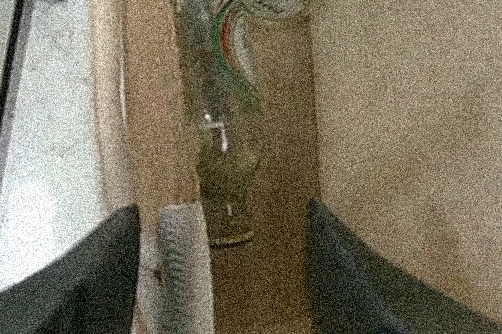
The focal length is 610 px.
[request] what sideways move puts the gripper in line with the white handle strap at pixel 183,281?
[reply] 0.9 centimeters to the left.
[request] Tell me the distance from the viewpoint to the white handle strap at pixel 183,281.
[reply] 14.2 centimeters.
